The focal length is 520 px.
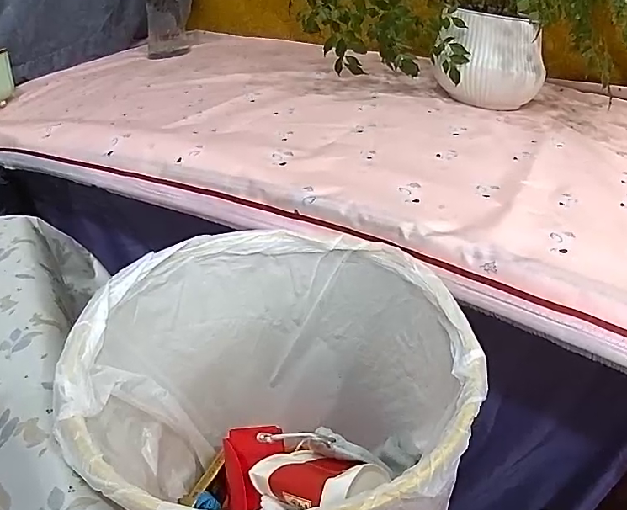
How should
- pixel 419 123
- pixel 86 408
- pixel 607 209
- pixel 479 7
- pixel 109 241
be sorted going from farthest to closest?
1. pixel 109 241
2. pixel 479 7
3. pixel 419 123
4. pixel 607 209
5. pixel 86 408

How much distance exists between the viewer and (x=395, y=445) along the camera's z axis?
1.290ft

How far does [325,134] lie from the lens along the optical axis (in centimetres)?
54.5

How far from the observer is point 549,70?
82.2cm

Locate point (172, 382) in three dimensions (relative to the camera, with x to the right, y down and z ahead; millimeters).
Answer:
(-112, 98, 394)

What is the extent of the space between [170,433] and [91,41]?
1131mm

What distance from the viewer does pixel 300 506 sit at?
1.061 feet

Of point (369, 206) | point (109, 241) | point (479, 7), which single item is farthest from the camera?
point (109, 241)

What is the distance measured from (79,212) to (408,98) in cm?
55.2

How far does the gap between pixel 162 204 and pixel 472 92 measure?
0.434 metres

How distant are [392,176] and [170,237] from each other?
404 mm

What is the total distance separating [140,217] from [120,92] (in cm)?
23.5

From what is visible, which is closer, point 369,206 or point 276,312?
point 369,206

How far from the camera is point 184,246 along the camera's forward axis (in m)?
0.374

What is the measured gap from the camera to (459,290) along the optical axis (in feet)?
1.126

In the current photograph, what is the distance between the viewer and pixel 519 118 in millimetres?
640

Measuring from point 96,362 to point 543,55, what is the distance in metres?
0.854

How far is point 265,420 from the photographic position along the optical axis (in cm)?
45.3

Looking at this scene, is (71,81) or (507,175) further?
(71,81)

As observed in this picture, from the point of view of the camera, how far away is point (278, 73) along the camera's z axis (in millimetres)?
813

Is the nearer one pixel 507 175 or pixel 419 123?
pixel 507 175

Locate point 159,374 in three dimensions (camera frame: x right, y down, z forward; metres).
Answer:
(-0.116, 0.087, 0.374)

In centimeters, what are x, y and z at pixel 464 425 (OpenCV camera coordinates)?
(7.4, 8.0, 23.6)
